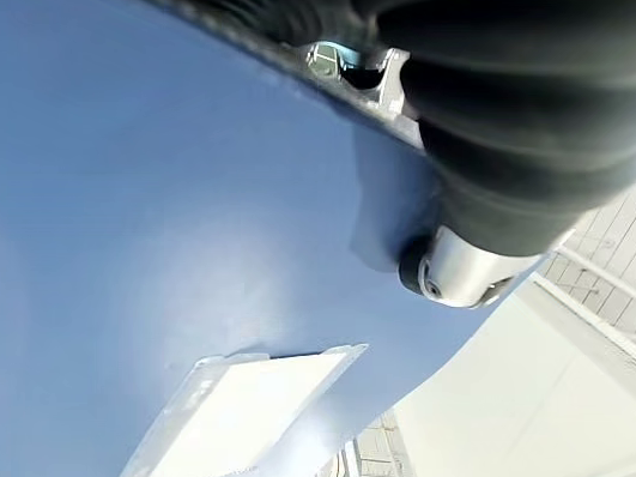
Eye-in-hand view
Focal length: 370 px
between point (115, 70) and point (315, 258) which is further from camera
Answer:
Point (315, 258).
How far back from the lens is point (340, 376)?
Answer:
17.4cm.
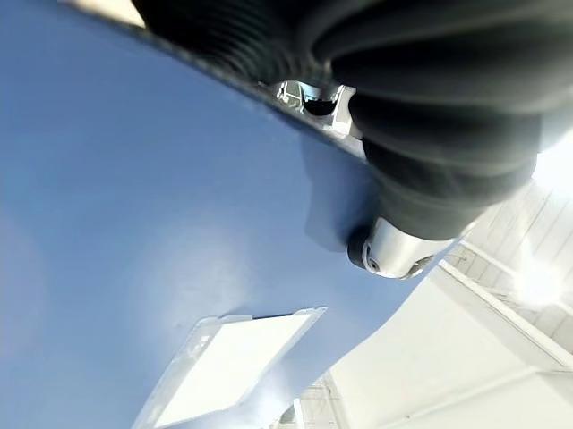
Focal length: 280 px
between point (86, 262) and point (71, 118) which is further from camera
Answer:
Point (86, 262).
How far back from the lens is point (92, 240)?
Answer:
8.0cm.
